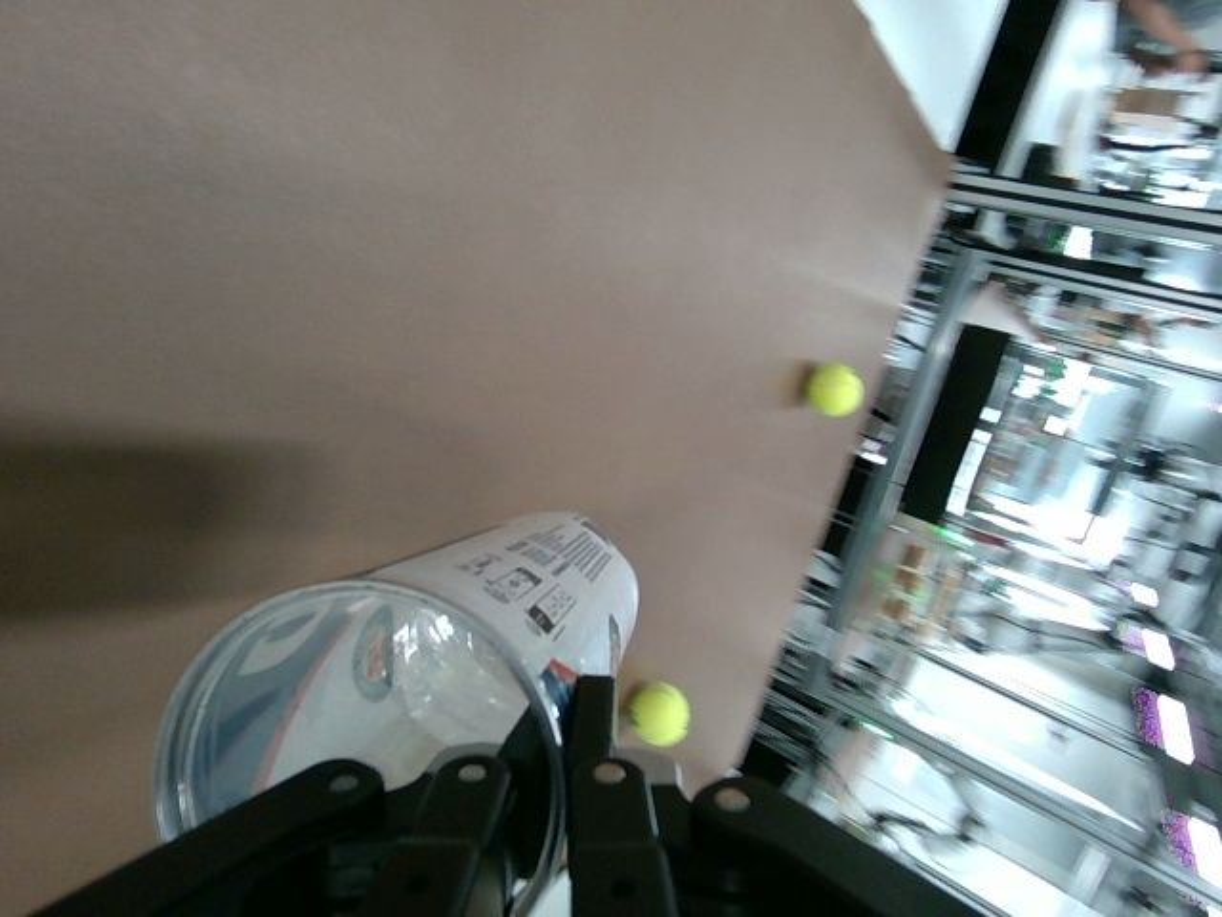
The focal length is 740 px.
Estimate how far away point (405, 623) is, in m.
0.216
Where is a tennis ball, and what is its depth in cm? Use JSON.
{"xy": [659, 711], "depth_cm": 82.1}
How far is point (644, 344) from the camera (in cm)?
59.1
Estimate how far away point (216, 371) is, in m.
0.308
